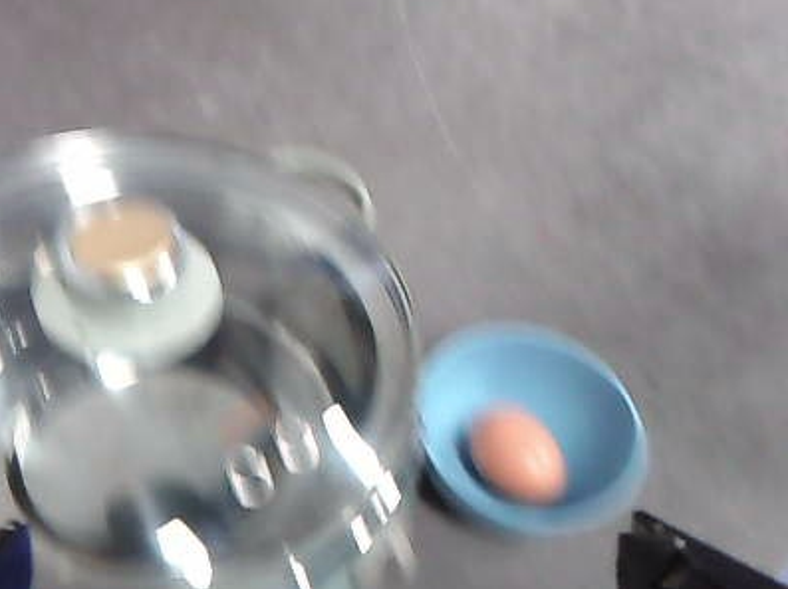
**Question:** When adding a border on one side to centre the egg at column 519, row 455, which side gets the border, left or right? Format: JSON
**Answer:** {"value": "right"}

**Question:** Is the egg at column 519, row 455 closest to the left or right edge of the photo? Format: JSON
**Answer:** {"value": "right"}

